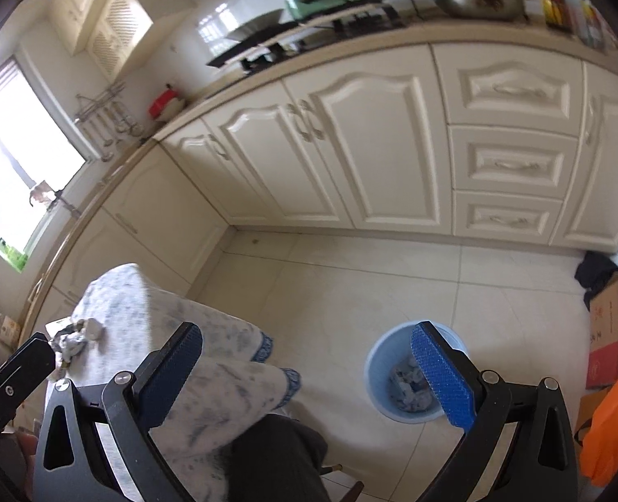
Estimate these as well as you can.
[request] Could you estimate how far the floor located at [351, 292] is from the camera?
[reply] 38.0 in
[request] What distance is the point at [202, 81] from the camera at?
[reply] 48.9 in
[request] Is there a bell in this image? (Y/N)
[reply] N
